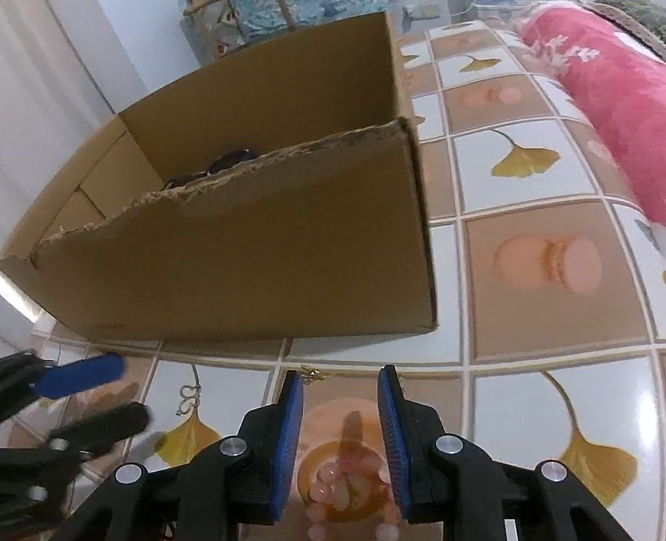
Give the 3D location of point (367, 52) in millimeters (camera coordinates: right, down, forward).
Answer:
(28, -180, 249)

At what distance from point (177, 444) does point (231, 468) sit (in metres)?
0.13

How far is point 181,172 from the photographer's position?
36.5 cm

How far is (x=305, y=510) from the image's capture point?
0.13m

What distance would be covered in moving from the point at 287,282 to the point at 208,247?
0.04m

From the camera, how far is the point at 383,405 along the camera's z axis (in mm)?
102

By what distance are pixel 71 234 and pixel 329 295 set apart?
0.13 metres

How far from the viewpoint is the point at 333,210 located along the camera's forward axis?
0.11m

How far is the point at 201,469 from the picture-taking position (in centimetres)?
6.6

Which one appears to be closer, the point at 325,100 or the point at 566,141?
the point at 566,141

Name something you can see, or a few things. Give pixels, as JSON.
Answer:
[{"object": "dark watch", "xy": [226, 162]}, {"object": "pink bead bracelet", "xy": [347, 494]}]

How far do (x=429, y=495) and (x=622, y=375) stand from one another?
0.12 metres

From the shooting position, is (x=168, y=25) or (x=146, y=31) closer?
(x=146, y=31)

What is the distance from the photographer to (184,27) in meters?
1.47

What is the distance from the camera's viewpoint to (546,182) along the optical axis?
19.1 centimetres

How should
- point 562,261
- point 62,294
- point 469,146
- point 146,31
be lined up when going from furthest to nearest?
point 146,31 > point 469,146 > point 62,294 > point 562,261

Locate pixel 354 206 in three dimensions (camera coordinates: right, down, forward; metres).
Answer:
(0.007, -0.020, 0.110)

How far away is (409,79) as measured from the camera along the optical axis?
0.37 meters
